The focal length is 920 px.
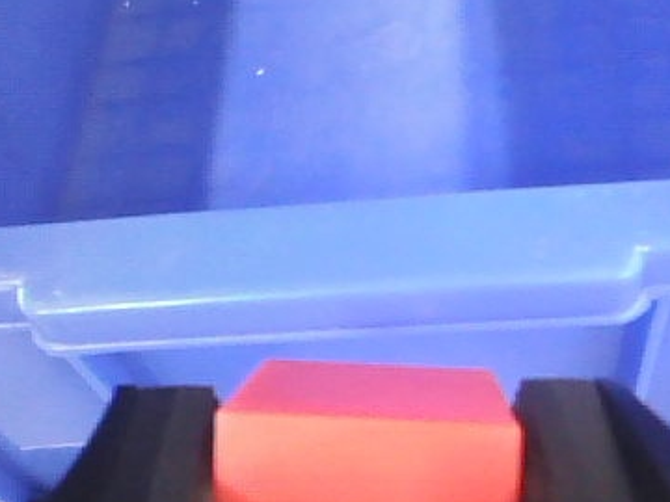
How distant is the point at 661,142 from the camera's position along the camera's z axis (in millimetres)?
388

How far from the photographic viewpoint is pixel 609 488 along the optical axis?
0.295ft

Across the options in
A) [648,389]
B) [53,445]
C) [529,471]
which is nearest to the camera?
[529,471]

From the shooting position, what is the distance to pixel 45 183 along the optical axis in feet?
1.333

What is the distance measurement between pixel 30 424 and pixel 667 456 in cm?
22.9

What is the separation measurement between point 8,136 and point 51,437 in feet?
0.471

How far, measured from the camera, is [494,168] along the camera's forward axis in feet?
1.298

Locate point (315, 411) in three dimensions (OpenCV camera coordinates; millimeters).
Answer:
(-2, 17, 96)

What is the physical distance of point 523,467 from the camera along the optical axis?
0.318 ft

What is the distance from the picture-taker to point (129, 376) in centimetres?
24.4

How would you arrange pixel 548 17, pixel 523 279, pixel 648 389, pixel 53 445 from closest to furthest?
pixel 523 279, pixel 648 389, pixel 53 445, pixel 548 17

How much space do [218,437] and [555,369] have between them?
15.7 cm

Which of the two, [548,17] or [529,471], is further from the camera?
[548,17]

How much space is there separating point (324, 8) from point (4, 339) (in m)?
0.290

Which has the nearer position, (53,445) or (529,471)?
(529,471)

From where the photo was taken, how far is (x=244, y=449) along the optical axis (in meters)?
0.097

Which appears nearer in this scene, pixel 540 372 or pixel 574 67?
pixel 540 372

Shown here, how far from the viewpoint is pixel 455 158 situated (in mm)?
402

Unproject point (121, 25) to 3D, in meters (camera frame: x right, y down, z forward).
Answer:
(-0.112, -0.119, 0.484)

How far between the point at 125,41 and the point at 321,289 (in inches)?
13.24

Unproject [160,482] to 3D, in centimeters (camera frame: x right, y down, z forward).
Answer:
(-1.7, 2.2, 9.1)

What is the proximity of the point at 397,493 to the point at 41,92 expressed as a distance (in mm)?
352

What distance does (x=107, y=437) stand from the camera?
0.099m
